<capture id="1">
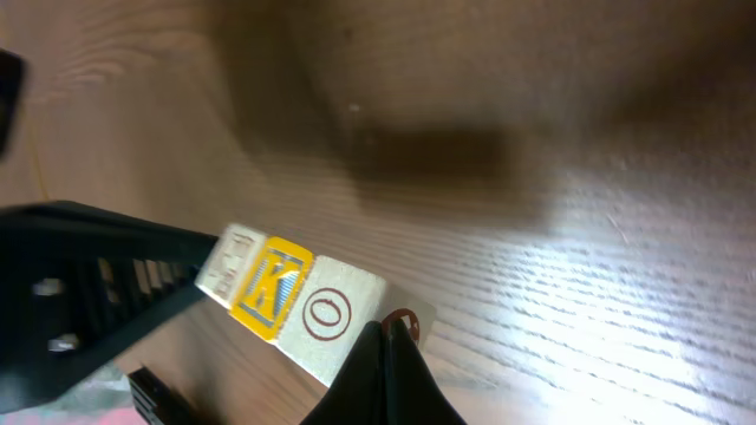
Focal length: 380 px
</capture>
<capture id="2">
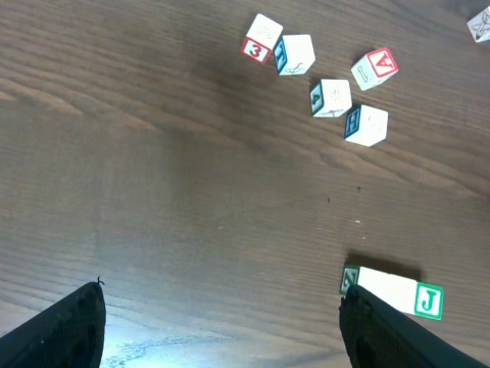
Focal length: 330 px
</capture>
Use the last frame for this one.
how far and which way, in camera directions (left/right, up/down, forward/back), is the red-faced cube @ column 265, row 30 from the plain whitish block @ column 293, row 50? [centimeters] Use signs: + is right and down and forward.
[-2.7, -1.9, -0.2]
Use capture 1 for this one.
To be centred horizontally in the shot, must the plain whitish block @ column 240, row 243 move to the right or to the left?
right
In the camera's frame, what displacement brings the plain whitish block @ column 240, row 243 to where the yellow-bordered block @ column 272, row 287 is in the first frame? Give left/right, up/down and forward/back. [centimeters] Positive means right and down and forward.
[1.8, 1.4, -1.8]
